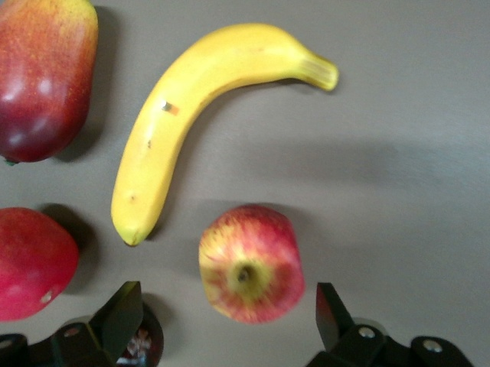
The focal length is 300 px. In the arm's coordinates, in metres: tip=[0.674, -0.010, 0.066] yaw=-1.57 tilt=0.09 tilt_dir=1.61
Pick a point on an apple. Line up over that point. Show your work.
Apple: pixel (252, 264)
Going straight down, the gripper lands at: (230, 293)
Offset right in the image ≈ 0.012 m
Offset up in the image ≈ 0.017 m
Image right, in the arm's axes = (cos(yaw), sin(yaw)) = (cos(-1.57), sin(-1.57)) = (0.001, -1.000)
Image up, in the arm's axes = (-sin(yaw), cos(yaw)) = (1.000, 0.001)
Move = offset right * image right + offset up * image up = 0.012 * (0.001, -1.000) + 0.017 * (1.000, 0.001) = (0.017, -0.012) m
New position = tip + move = (0.674, -0.010) + (0.017, -0.012) = (0.691, -0.022) m
Length of the move = sqrt(0.017^2 + (-0.012)^2) = 0.021 m
Already lined up (within 0.02 m)? 0.021 >= 0.02, so no
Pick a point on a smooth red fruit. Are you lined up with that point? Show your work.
Smooth red fruit: pixel (31, 264)
Going straight down, the gripper lands at: (230, 293)
Offset right in the image ≈ -0.133 m
Offset up in the image ≈ 0.012 m
Image right, in the arm's axes = (cos(yaw), sin(yaw)) = (cos(-1.57), sin(-1.57)) = (0.001, -1.000)
Image up, in the arm's axes = (-sin(yaw), cos(yaw)) = (1.000, 0.001)
Move = offset right * image right + offset up * image up = -0.133 * (0.001, -1.000) + 0.012 * (1.000, 0.001) = (0.012, 0.133) m
New position = tip + move = (0.674, -0.010) + (0.012, 0.133) = (0.686, 0.123) m
Length of the move = sqrt(0.012^2 + 0.133^2) = 0.134 m
Lined up (within 0.02 m)? 0.134 >= 0.02, so no
